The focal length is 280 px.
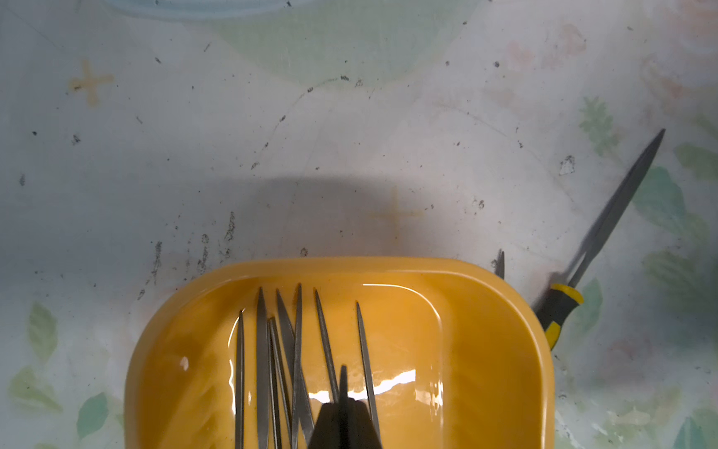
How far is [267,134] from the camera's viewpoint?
0.542 ft

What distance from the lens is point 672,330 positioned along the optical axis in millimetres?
195

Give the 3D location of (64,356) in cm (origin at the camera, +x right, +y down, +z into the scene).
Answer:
(-17.2, 7.2, 14.7)

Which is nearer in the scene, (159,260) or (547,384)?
(547,384)

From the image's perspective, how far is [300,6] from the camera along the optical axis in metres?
0.17

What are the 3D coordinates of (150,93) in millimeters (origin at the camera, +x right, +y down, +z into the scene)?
(-119, -70, 158)

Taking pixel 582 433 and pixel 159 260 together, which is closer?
pixel 159 260

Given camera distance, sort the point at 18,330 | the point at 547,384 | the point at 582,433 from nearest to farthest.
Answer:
the point at 547,384 < the point at 18,330 < the point at 582,433

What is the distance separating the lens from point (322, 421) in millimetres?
77

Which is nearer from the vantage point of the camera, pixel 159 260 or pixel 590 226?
pixel 159 260

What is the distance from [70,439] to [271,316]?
0.14 m

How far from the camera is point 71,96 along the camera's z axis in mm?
153

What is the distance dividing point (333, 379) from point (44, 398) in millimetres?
170

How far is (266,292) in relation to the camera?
157 mm

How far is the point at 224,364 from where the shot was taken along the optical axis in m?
0.15

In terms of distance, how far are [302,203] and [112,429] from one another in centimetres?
17.0

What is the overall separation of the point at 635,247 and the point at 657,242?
0.02 m

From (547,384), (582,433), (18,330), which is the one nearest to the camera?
(547,384)

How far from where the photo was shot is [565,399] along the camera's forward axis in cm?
18.4

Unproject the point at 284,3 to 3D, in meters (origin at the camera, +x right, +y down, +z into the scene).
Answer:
(-0.044, -0.119, 0.169)

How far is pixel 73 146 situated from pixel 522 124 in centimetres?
26.5

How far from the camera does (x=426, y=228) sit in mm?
175

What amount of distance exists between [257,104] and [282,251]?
3.22 inches
